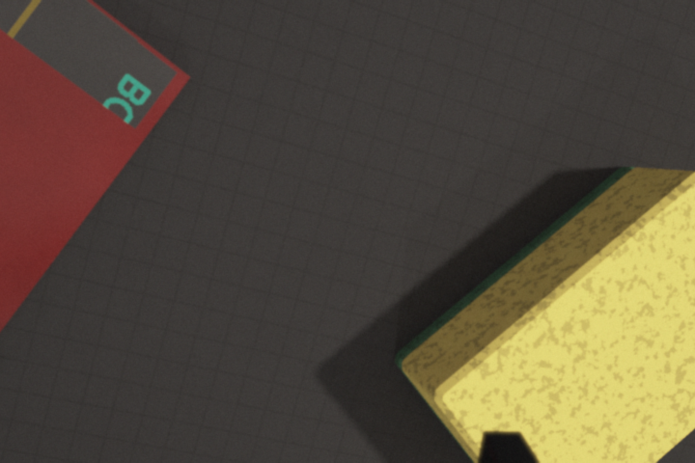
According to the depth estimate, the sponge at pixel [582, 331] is 21 cm from the camera.
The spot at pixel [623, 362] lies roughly 16 cm from the fingertips.
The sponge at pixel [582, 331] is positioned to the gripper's right.
